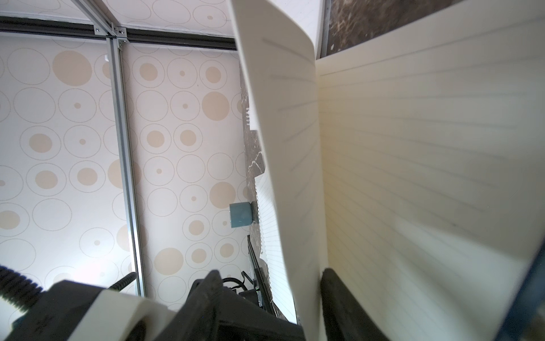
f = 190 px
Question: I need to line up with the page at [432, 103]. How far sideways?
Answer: 71 mm to the right.

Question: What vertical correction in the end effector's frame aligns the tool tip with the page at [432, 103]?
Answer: 74 mm up.

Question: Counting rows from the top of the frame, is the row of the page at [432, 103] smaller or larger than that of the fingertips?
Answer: Smaller.

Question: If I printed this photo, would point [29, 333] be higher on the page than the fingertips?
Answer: No.

